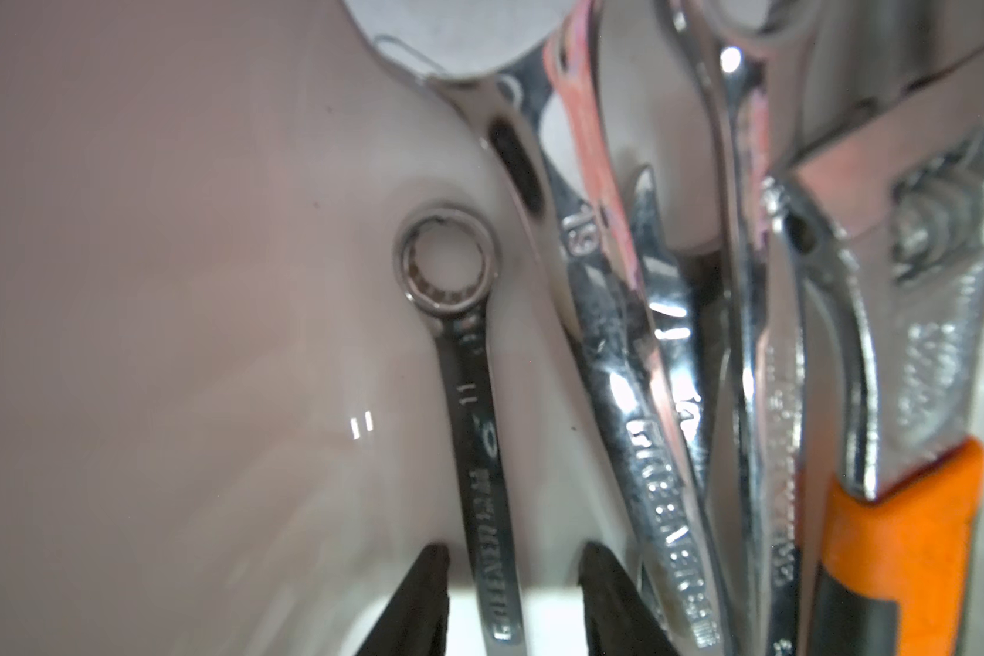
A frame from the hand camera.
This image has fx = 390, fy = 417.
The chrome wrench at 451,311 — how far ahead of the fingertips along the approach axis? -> The fingertips would draw level with the chrome wrench at 451,311 after a forward move of 0.009m.
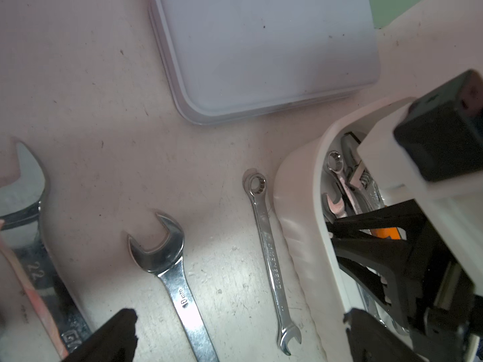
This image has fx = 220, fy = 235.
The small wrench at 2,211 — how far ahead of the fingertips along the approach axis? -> The fingertips would draw level with the small wrench at 2,211 after a forward move of 0.040m.
